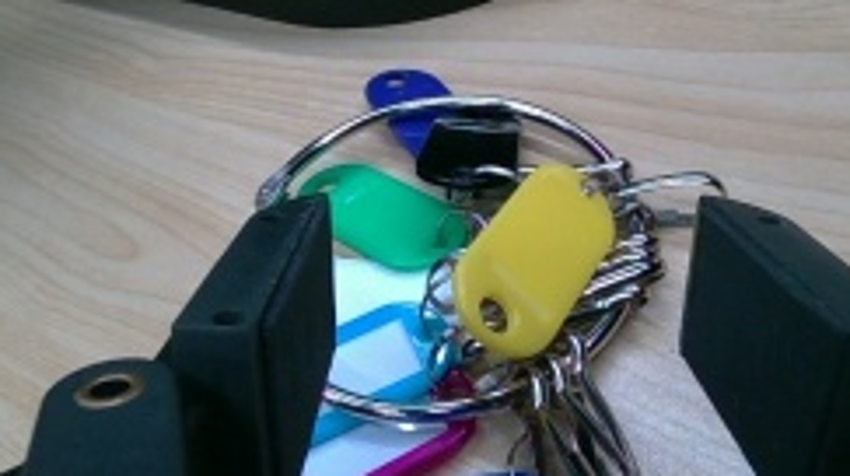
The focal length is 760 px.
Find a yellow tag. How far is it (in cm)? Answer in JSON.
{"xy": [526, 267], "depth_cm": 13.4}
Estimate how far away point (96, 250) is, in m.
0.19
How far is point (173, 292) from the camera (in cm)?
17.4
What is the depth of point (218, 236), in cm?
18.4
